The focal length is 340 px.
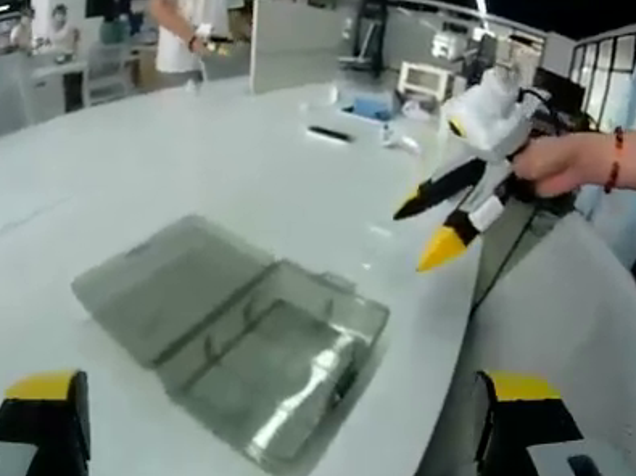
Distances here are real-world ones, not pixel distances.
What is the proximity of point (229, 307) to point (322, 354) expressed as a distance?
93 mm

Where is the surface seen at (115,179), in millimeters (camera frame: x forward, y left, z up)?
(501, 342, 100)

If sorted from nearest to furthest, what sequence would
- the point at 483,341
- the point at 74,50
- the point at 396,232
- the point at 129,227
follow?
the point at 483,341 → the point at 129,227 → the point at 396,232 → the point at 74,50

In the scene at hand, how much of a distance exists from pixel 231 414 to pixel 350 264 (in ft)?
0.748

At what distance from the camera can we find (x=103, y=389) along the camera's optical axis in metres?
0.217

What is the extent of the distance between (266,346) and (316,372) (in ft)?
0.165

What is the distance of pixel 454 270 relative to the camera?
0.423 m

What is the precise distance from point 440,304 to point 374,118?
80.9cm

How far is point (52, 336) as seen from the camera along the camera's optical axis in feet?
0.790

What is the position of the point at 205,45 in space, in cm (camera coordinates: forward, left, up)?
(125.8, 46.9, 83.8)

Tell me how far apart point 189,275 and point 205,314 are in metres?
0.053

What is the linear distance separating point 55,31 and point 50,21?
26.5 centimetres

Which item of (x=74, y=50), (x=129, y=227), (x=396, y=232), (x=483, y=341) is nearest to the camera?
(x=483, y=341)

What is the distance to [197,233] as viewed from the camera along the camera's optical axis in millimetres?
350

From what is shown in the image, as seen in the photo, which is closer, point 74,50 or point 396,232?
point 396,232

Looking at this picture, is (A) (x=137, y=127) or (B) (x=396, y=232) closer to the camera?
(B) (x=396, y=232)

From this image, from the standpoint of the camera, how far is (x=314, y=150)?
71.0 centimetres

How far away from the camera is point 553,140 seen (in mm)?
275

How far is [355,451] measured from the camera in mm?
219

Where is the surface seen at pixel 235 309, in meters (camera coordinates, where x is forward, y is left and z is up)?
(0.279, 0.068, -0.061)

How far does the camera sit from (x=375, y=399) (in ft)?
0.853

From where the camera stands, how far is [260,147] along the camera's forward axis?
0.686 metres

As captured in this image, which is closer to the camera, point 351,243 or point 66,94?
point 351,243
